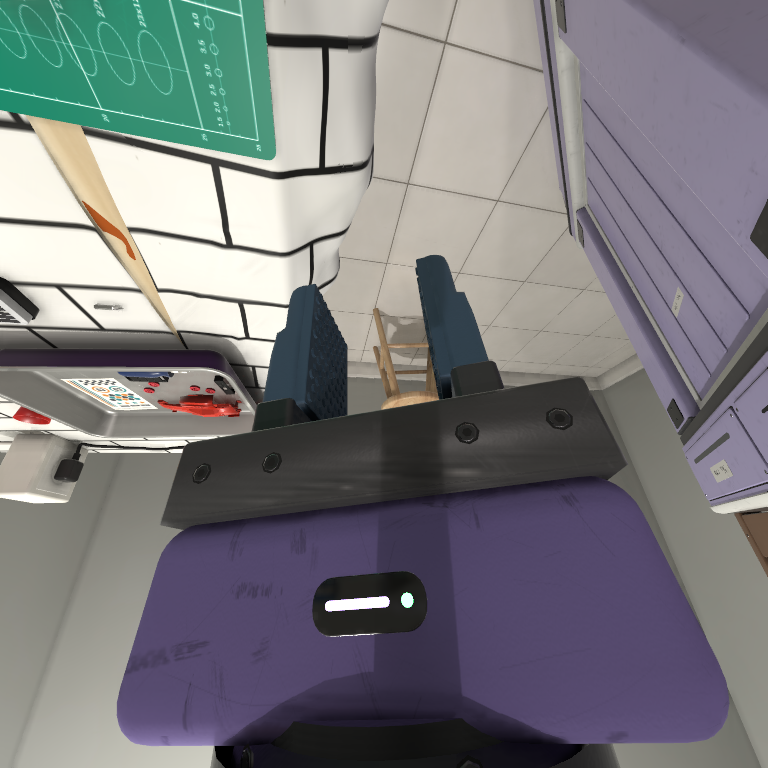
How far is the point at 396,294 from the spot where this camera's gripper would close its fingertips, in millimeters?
1278

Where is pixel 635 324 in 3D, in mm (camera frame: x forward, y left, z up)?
(665, -541, 128)

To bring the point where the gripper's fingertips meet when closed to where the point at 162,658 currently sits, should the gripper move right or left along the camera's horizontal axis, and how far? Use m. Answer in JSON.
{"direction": "left", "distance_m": 0.035}

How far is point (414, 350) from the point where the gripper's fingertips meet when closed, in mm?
1640

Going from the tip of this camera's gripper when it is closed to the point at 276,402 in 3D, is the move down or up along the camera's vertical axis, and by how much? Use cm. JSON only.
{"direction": "down", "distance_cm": 3.6}

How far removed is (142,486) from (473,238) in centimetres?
168.2

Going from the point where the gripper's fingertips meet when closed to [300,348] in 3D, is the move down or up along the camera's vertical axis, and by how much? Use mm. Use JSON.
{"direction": "down", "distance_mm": 20}

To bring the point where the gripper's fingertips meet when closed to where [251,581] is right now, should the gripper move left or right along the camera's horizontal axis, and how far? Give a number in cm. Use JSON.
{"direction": "left", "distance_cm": 2.1}

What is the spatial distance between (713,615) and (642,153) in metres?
2.161

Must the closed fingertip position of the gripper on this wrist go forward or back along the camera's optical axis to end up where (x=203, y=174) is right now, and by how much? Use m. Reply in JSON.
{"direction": "forward", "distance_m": 0.074}

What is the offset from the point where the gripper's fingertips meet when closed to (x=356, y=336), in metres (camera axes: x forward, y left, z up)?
(1.479, 0.140, 0.216)

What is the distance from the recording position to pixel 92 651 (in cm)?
106.9

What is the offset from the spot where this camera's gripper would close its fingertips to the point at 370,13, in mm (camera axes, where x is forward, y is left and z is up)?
(50, 5, 182)

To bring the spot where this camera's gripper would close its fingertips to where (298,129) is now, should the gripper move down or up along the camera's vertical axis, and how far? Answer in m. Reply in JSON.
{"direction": "up", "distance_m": 0.126}

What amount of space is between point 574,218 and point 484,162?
0.994 ft

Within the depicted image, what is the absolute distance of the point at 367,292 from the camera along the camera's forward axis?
4.371 ft

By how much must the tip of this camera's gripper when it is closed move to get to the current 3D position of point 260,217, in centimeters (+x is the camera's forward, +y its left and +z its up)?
(10.1, 8.9, 9.2)

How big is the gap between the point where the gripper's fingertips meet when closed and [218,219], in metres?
0.180

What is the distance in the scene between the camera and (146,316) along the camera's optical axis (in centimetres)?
31.6

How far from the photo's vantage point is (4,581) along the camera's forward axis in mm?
875
